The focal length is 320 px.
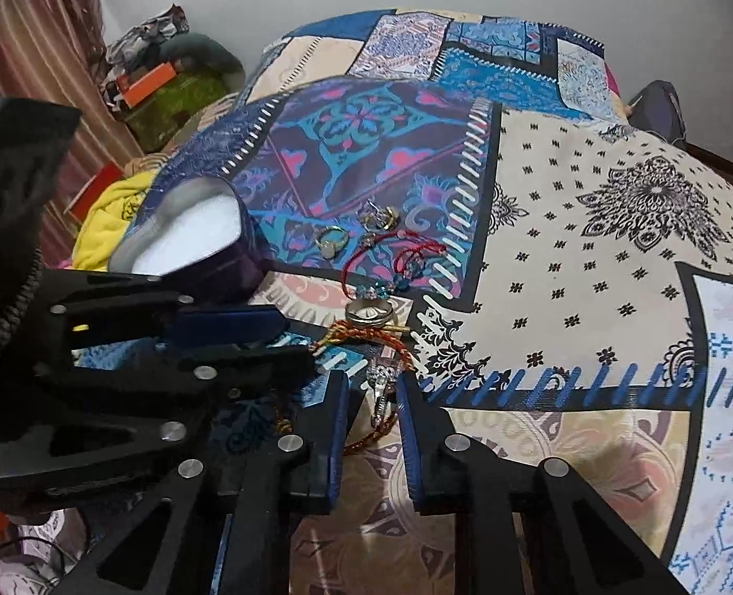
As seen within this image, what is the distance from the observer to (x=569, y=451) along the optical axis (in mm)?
78

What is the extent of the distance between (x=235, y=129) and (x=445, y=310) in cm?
27.8

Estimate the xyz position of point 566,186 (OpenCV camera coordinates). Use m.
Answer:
(0.125, -0.070, 0.167)

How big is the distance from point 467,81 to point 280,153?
390mm

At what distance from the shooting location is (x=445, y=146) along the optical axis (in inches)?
7.79

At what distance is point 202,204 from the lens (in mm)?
195

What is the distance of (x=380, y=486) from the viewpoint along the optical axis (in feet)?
0.336

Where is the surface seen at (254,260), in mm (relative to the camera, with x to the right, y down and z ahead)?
(-60, -20, 166)

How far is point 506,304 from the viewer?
0.450 feet

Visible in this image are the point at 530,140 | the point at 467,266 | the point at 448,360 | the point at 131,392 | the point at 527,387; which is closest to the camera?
the point at 131,392

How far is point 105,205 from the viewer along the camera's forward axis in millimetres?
447

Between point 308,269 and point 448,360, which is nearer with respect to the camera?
point 448,360

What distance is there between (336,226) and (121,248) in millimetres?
144

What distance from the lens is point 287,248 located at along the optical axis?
19.0 centimetres

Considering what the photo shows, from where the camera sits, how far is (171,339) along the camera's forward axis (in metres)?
0.119

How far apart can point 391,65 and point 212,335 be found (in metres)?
0.570

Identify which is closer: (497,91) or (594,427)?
(594,427)

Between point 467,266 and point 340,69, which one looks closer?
point 467,266

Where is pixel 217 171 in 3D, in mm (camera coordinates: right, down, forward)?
(-134, -114, 254)

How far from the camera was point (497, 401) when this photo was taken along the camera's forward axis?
0.103 m

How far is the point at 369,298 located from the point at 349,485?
0.282 ft

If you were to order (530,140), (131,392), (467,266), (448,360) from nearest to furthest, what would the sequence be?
1. (131,392)
2. (448,360)
3. (467,266)
4. (530,140)

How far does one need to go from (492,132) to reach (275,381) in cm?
20.7
